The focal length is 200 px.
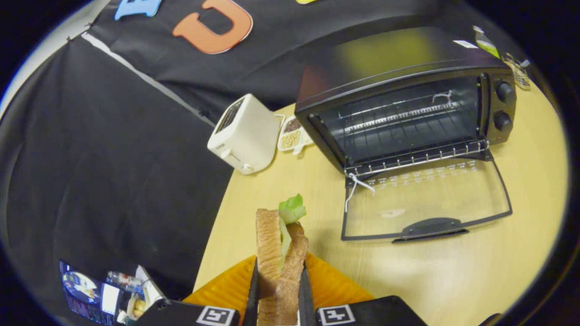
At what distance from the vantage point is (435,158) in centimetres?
28.9

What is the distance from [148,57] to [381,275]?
1.176 meters

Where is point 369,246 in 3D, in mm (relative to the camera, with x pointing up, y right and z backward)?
(-144, 126, -267)

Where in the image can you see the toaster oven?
(408,115)

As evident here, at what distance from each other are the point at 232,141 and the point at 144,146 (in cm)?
49.4

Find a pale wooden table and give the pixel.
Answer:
(432, 285)

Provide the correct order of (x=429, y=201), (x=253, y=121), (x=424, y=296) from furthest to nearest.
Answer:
(x=253, y=121) → (x=429, y=201) → (x=424, y=296)

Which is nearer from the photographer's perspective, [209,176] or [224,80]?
[224,80]

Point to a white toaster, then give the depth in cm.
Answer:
[244, 133], 47.4 cm

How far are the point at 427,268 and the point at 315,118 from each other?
29.0cm

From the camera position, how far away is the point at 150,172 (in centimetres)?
66.2

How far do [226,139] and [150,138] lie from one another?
484 mm

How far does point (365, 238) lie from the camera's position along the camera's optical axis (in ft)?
0.907

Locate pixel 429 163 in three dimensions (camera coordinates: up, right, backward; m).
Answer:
(0.008, 0.256, -0.301)

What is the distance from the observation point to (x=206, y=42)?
60.3cm

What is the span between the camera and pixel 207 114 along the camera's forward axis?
2.866 feet

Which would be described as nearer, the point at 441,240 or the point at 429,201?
the point at 441,240

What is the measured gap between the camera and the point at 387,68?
215mm

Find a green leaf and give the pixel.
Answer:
(291,207)

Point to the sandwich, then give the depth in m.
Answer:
(280, 261), 0.111 m

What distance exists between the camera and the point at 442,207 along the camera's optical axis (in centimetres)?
23.6

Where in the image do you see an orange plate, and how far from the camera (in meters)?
(225, 288), 0.084 meters

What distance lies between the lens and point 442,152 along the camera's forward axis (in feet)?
0.930
